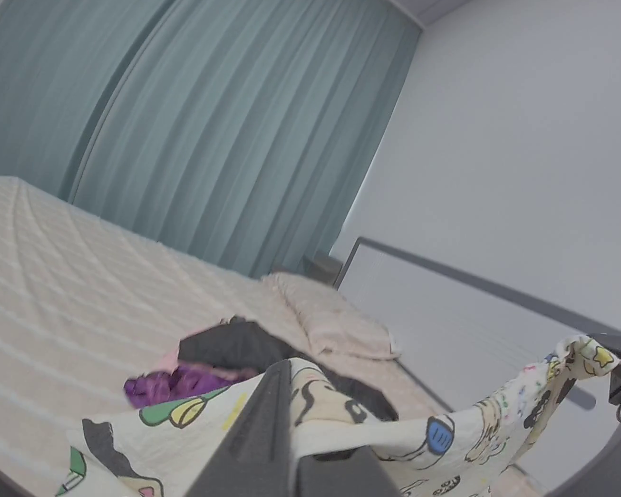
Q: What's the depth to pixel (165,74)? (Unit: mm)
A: 1117 mm
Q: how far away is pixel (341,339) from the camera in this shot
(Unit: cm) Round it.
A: 85 cm
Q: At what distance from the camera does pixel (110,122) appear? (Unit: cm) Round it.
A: 106 cm
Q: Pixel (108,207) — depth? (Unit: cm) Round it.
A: 116 cm
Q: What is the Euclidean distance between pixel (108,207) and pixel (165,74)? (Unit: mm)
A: 875 mm
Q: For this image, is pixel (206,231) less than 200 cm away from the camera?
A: Yes
